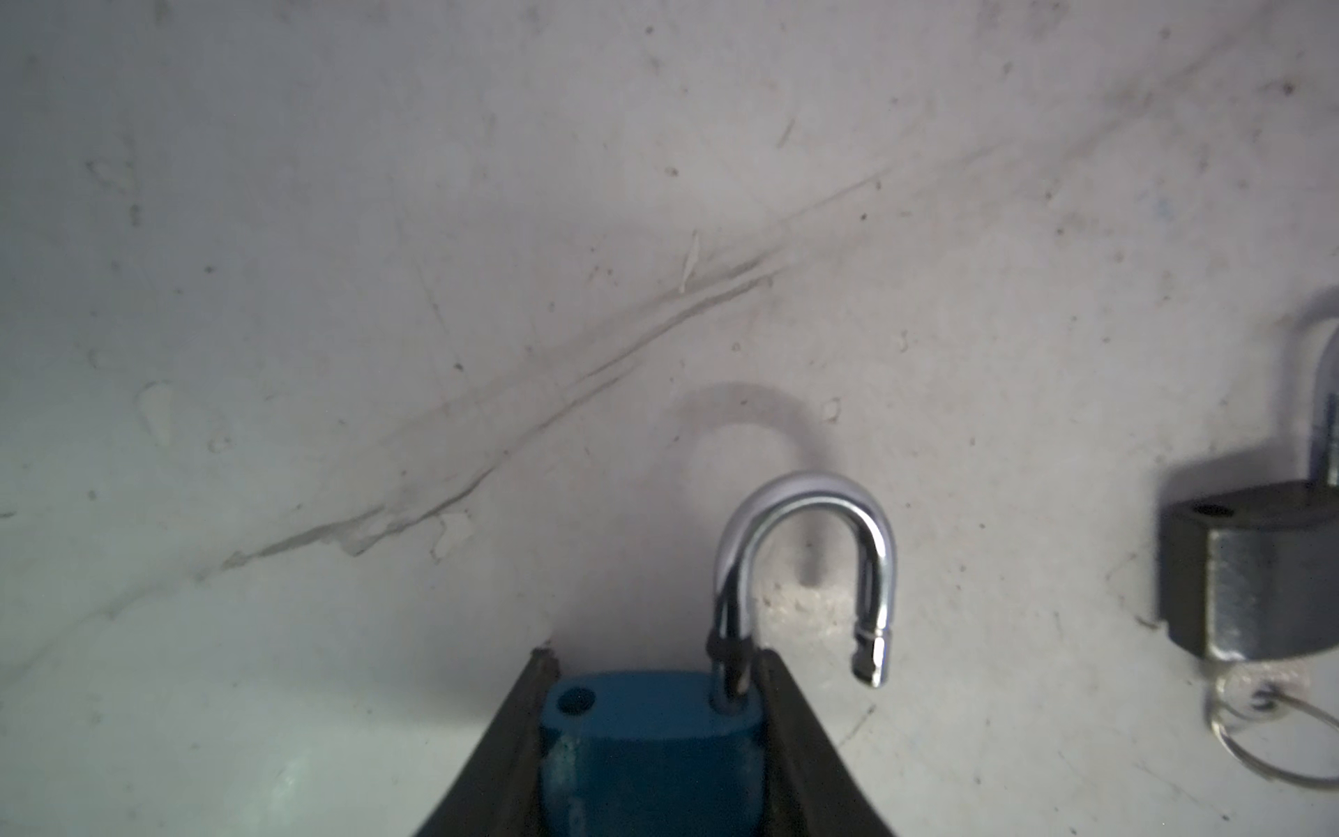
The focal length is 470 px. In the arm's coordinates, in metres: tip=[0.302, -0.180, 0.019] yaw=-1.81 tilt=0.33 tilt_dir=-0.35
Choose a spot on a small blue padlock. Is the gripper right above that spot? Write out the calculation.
Small blue padlock: at (653, 765)
Where the gripper would land: (653, 685)
Error right in the picture ≈ -0.001 m
Error up in the picture ≈ 0.005 m, ignoring height (the point only appears below the landing spot because of the viewpoint)
Picture right, in the arm's axes = (cos(yaw), sin(yaw)) = (cos(-1.81), sin(-1.81)) = (-0.237, -0.972)
Picture up, in the arm's axes = (-sin(yaw), cos(yaw)) = (0.972, -0.237)
Move = error right × picture right + error up × picture up = -0.001 × (-0.237, -0.972) + 0.005 × (0.972, -0.237) = (0.005, 0.000) m
Goal = tip + move = (0.302, -0.180) + (0.005, 0.000) = (0.307, -0.180) m
Distance to move = √(0.005² + 0.000²) = 0.005 m
Lined up (within 0.02 m)? 0.005 < 0.02, so yes
